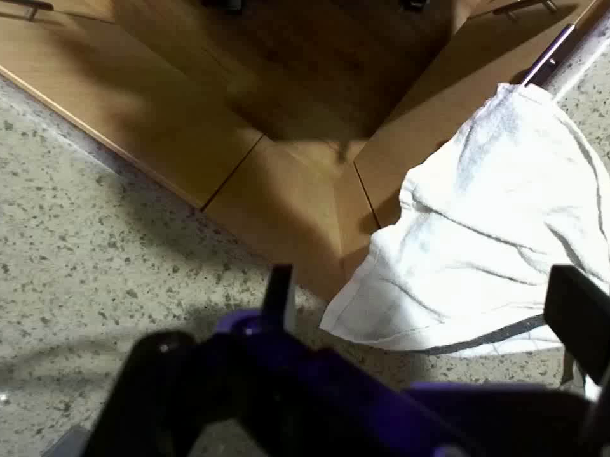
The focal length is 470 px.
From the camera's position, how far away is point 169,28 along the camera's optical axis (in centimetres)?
123.9

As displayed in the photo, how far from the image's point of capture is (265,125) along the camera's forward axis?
4.298 feet

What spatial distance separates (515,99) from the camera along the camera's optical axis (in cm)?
41.1

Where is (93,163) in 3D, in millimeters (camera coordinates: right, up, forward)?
(-188, 58, 427)

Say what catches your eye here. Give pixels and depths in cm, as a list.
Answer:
- white towel (494, 221): 43.2 cm

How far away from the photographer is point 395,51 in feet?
4.103

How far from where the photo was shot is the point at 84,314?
1.558 ft

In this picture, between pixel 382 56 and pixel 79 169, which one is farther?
pixel 382 56

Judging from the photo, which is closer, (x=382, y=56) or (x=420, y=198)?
(x=420, y=198)

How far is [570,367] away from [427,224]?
22.2 cm

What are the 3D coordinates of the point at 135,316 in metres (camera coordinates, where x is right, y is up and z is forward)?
(-0.168, -0.088, 0.475)

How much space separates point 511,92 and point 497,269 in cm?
16.9

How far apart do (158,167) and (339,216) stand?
46.7cm

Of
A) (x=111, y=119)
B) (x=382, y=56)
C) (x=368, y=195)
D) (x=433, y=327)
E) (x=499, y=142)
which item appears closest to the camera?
(x=499, y=142)

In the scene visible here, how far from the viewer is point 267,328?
0.382 feet

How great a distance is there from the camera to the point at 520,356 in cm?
48.9

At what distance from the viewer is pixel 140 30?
4.077 feet

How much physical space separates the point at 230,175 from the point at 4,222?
275 millimetres
